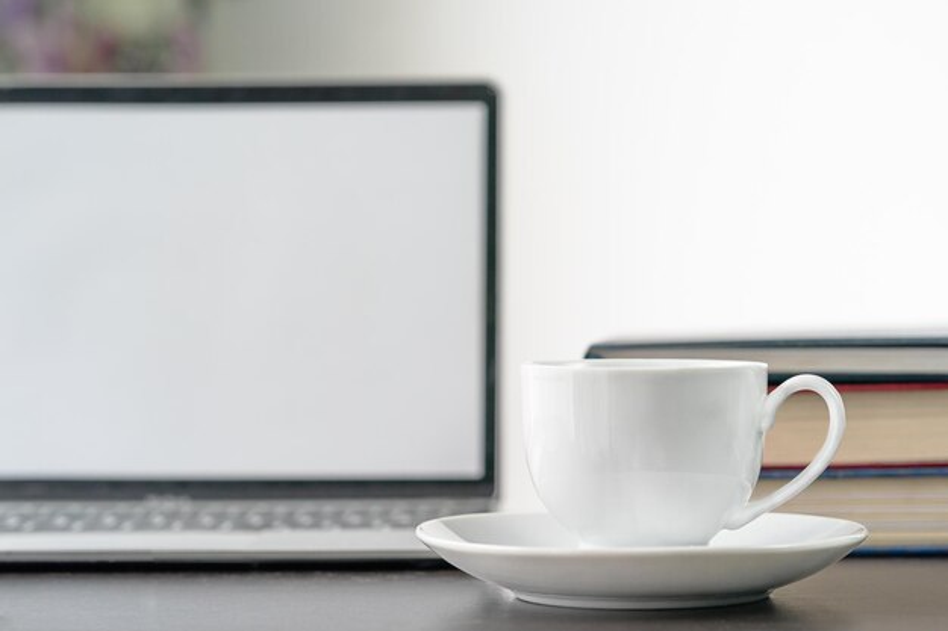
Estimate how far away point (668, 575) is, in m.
0.840
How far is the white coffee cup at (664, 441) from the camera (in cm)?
86.7
